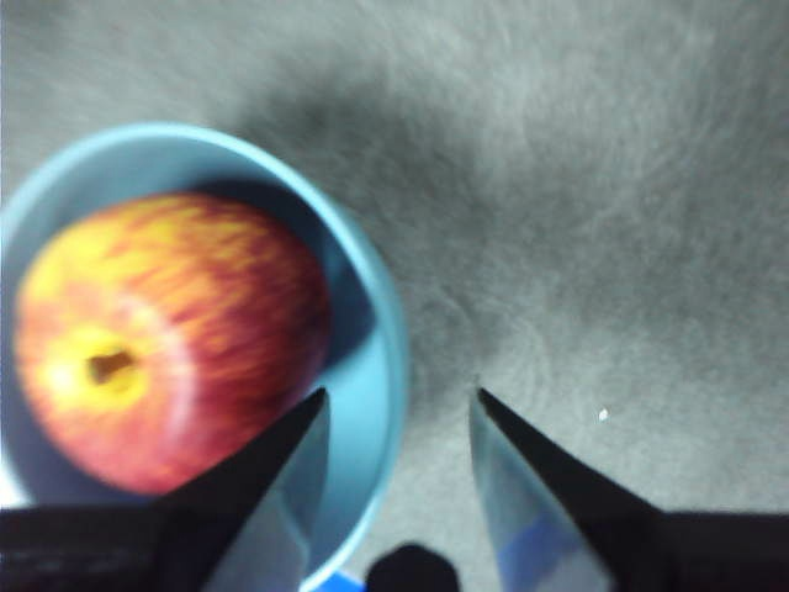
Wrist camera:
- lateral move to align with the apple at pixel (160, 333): 2 in to the left
